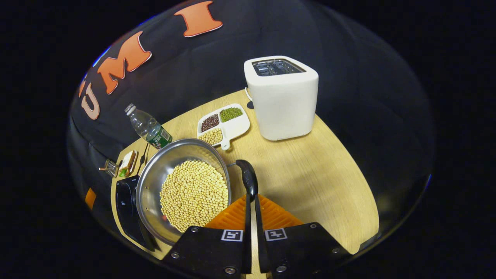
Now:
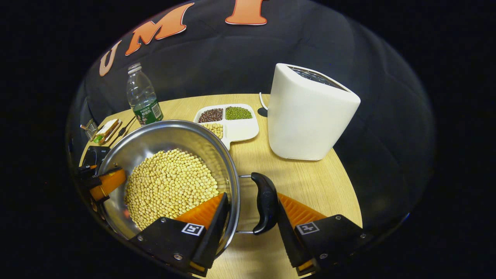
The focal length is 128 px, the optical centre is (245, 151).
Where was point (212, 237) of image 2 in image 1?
on the gripper
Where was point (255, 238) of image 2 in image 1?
hidden
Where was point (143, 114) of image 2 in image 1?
[156, 141]
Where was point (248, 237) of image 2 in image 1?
hidden
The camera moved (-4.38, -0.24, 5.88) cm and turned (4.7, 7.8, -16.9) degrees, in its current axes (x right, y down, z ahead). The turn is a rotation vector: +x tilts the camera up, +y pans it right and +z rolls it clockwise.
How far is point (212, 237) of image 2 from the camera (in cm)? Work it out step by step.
Same point in image 1: it moves with the camera, so can't triangulate
Depth by eye: about 7.2 cm
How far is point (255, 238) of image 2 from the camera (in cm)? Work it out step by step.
Same point in image 1: hidden, so can't triangulate
Depth by eye: about 15.4 cm
